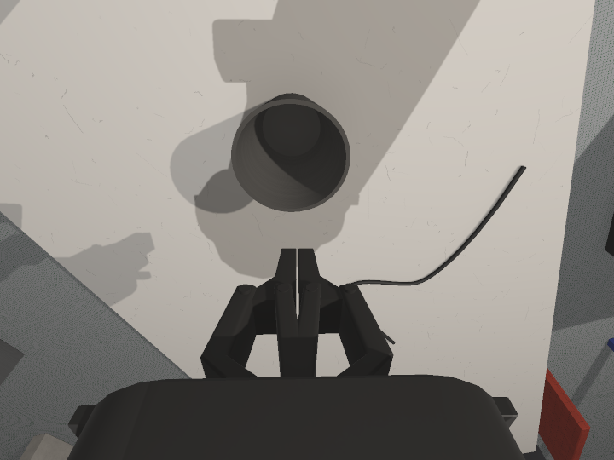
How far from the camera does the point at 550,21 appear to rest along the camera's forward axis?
243 millimetres

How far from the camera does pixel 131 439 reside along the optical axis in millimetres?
63

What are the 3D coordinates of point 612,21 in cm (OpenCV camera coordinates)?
(95.1, -64.9, 96.0)

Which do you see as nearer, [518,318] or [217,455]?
[217,455]

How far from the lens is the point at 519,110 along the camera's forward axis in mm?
281

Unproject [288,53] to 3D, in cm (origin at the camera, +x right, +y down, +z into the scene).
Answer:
(-1.5, -14.2, 24.8)

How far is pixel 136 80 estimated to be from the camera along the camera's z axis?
10.04 inches

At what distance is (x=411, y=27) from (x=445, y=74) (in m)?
0.05

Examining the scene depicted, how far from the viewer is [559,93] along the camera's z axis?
0.899 ft

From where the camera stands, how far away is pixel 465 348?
0.49 m

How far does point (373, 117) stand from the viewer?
0.919 ft

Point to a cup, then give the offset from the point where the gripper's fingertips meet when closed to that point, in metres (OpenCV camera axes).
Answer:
(291, 154), offset (-0.010, -0.089, 0.139)

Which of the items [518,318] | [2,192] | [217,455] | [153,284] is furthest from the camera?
[518,318]

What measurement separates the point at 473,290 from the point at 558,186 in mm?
161

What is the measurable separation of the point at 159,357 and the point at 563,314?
2.40 meters

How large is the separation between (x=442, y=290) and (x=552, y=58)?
274 millimetres

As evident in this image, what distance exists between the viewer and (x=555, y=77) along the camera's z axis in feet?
0.87

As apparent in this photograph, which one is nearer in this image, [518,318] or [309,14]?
[309,14]
